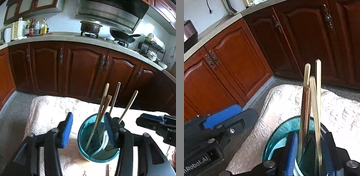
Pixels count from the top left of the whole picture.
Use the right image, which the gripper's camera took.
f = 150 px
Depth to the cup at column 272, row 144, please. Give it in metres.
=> The camera is 0.24 metres from the cup at column 272, row 144.
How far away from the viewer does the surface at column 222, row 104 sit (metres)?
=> Around 1.26 metres.
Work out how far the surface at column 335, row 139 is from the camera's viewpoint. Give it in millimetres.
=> I'd say 294 millimetres.
